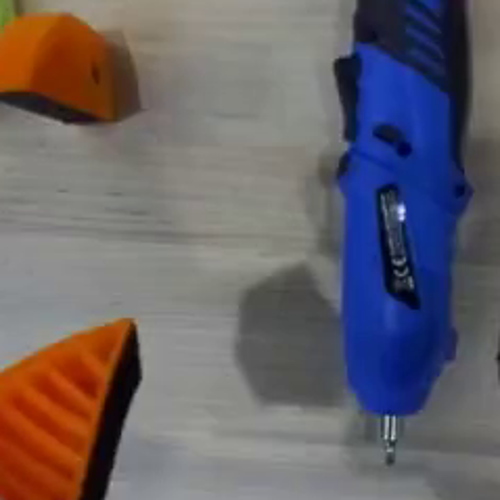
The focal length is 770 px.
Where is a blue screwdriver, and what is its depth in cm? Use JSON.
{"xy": [400, 74], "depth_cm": 30.4}
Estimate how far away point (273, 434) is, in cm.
36.5
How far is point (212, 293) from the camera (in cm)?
35.9
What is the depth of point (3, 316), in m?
0.368
